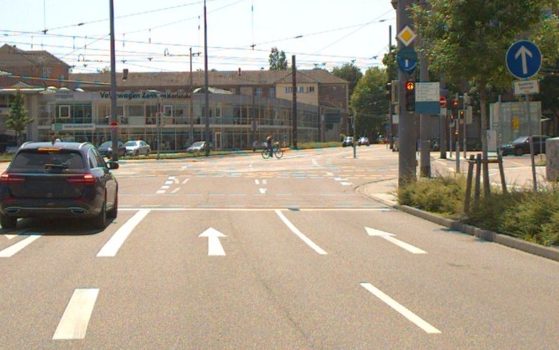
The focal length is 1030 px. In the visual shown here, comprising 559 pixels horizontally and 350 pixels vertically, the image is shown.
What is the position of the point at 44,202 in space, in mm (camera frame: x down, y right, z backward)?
(450, -3992, -17414)

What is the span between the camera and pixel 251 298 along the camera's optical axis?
10.4 metres

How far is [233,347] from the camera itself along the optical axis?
785cm

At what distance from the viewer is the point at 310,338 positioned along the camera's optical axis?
837 cm

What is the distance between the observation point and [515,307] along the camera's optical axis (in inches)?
393

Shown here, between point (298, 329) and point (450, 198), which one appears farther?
point (450, 198)

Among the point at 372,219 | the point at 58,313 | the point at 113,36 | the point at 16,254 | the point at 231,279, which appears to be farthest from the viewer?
the point at 113,36

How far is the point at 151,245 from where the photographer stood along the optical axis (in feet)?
50.7

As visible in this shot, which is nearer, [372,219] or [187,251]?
[187,251]

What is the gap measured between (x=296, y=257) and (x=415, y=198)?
36.1ft

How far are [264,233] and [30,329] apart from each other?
9.76 meters

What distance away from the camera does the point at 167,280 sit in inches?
459

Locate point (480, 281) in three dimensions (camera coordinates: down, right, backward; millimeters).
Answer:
(1145, 2270, -11758)

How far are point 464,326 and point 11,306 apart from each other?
416cm

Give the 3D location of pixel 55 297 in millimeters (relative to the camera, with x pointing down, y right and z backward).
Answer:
(1163, -2242, -10271)

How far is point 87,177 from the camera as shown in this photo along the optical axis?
1754cm

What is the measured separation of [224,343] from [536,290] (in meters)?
4.38

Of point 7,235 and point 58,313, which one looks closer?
point 58,313

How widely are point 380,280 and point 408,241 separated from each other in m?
4.76

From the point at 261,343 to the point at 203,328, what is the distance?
792mm

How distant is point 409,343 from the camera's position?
807 cm

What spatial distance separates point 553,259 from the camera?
14.0 metres

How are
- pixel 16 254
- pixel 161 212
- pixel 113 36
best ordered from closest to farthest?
1. pixel 16 254
2. pixel 161 212
3. pixel 113 36
